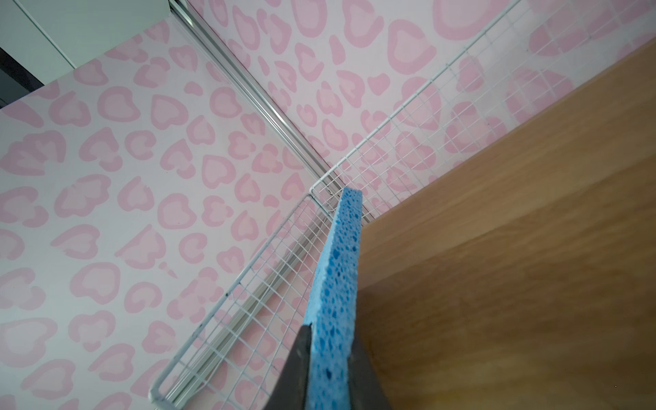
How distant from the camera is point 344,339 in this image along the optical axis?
0.267ft

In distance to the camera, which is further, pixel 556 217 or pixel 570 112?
pixel 570 112

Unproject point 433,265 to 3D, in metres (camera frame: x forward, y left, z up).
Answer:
(0.130, -0.061, -0.032)

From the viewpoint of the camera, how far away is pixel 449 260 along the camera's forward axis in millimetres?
124

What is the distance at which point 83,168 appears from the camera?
0.433 meters

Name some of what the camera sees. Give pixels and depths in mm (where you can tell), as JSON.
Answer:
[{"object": "top board", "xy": [497, 248], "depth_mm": 108}, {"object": "held sponge", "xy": [340, 255]}]

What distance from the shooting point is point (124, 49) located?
0.480 m

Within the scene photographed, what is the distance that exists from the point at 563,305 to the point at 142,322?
0.585m

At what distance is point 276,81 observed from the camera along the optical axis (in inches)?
19.74

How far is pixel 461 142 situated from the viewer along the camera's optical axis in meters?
0.325

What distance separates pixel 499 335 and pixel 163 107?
63.1 cm

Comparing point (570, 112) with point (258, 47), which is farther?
point (258, 47)

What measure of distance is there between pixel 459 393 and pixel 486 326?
2.5cm

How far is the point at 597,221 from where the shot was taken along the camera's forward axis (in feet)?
0.279

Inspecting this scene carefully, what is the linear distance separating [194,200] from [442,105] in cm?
49.0

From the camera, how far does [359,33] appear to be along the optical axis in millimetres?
320

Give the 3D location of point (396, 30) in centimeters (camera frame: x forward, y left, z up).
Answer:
(28.7, -8.8, 20.7)

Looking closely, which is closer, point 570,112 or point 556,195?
point 556,195
